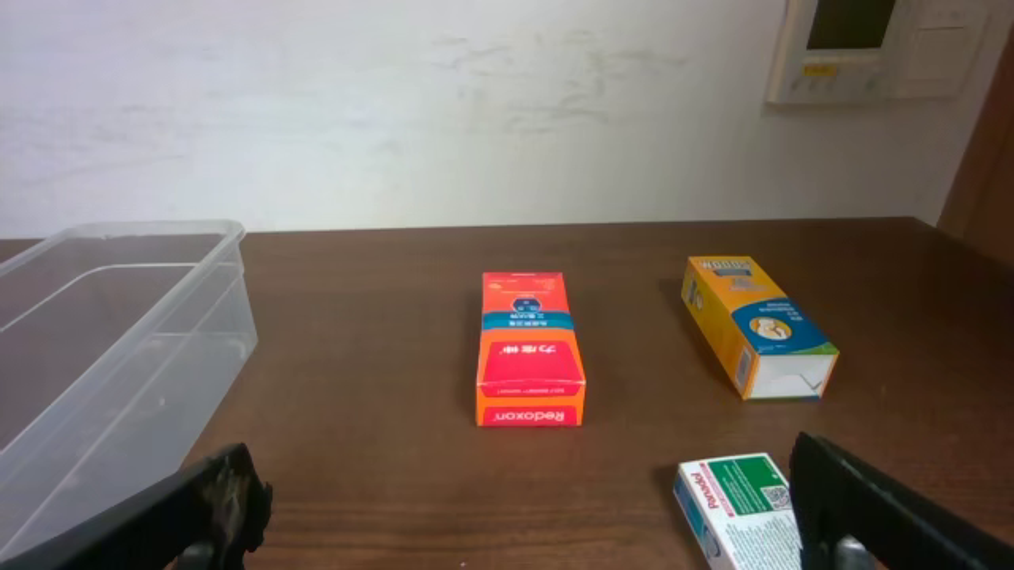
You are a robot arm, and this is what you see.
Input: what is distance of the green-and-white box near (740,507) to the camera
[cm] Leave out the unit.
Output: 25.4
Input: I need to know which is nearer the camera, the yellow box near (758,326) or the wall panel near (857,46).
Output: yellow box
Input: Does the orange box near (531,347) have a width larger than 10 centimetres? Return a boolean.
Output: False
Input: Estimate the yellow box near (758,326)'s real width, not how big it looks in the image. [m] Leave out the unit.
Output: 0.071
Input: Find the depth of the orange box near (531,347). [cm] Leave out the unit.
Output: 34.8
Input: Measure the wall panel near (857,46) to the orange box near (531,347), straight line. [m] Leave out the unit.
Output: 0.506
